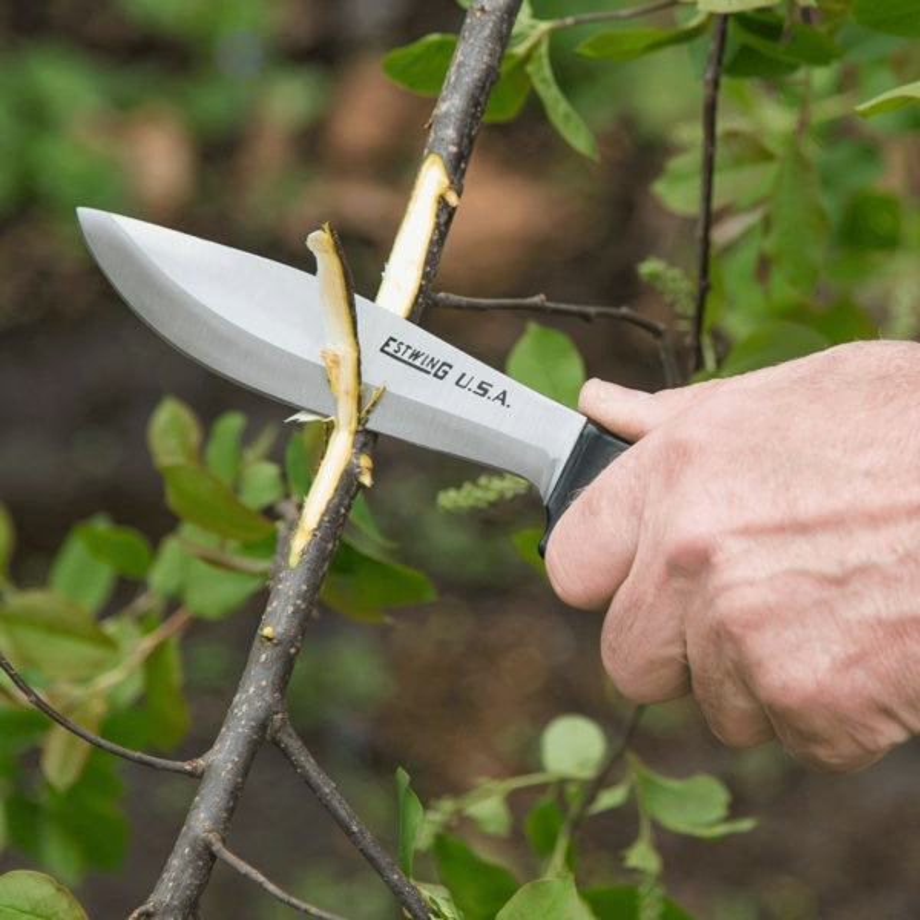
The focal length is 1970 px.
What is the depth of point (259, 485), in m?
0.61
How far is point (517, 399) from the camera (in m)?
0.51
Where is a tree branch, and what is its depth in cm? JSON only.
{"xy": [255, 703], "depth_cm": 46.7}
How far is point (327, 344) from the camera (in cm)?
50.4
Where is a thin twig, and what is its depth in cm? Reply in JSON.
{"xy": [707, 186], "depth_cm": 56.7}
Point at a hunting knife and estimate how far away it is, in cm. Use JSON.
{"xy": [394, 354], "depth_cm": 50.4}
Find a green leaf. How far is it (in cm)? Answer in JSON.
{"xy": [798, 221], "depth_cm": 59.4}
